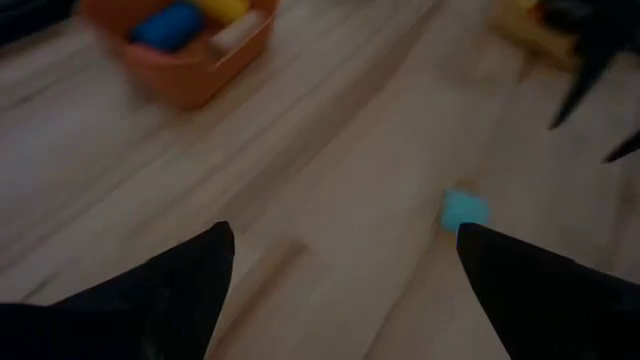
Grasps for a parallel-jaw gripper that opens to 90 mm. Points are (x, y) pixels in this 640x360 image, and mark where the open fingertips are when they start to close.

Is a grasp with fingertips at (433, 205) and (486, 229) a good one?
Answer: Yes

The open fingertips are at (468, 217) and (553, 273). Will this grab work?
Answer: No

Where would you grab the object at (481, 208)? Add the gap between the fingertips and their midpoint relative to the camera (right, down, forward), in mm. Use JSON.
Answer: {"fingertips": [[419, 187], [500, 241]], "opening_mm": 75, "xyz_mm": [111, 25, 262]}

